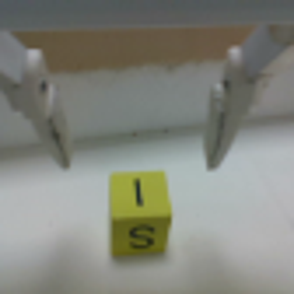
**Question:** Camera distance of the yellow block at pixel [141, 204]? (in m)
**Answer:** About 0.201 m

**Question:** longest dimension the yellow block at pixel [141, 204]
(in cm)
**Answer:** About 4.3 cm

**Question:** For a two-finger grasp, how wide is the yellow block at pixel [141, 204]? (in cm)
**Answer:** About 3.0 cm

